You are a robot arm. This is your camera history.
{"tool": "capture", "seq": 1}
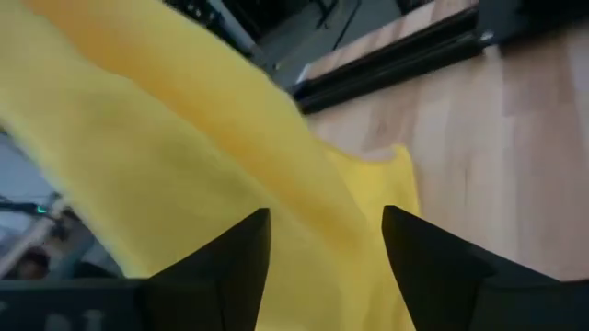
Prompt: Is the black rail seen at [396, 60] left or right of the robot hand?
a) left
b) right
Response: b)

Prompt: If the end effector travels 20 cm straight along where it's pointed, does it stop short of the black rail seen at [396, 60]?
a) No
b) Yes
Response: b)

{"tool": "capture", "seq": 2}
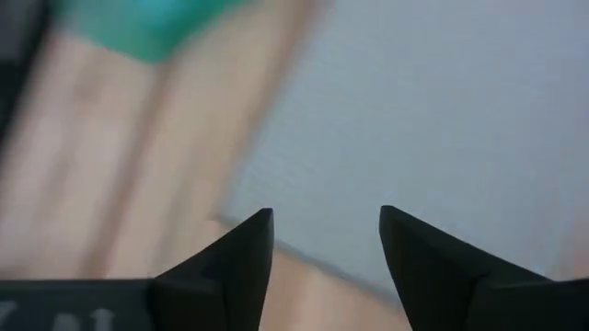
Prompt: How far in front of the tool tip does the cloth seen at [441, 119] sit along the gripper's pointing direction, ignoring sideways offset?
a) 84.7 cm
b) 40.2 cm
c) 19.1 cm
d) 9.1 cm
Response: d)

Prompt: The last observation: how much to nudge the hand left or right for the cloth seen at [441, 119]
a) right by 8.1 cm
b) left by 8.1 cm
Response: a)

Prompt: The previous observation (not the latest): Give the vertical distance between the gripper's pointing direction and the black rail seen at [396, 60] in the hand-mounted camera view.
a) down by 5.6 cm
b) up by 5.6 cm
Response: b)

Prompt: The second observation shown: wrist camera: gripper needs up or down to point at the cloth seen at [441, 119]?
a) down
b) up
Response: b)

